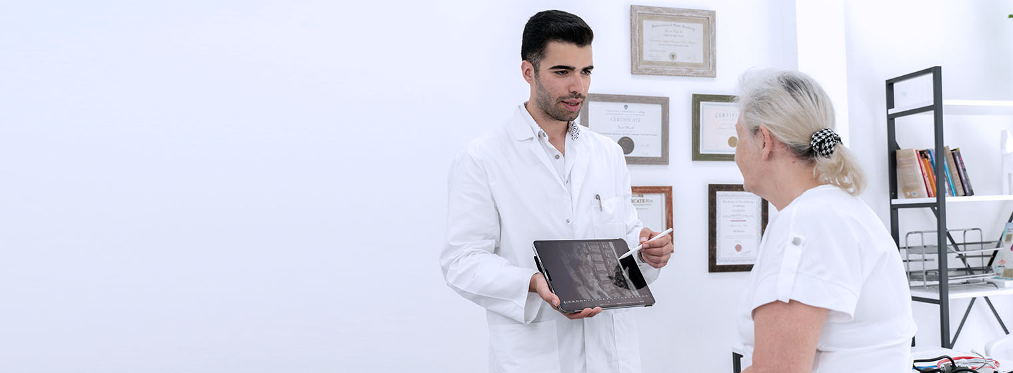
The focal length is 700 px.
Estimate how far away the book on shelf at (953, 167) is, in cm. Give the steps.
Opposite edges: (944, 146), (962, 196)
True span ≈ 23.1 cm
Span in the image = sqrt((962 - 944)^2 + (196 - 146)^2) = 53 px
Distance = focal length * true span / span in the image = 700 * 23.1 / 53 = 305.1 cm
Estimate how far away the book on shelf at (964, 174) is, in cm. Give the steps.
Opposite edges: (954, 148), (970, 196)
True span ≈ 21.9 cm
Span in the image = sqrt((970 - 954)^2 + (196 - 148)^2) = 51 px
Distance = focal length * true span / span in the image = 700 * 21.9 / 51 = 300.6 cm
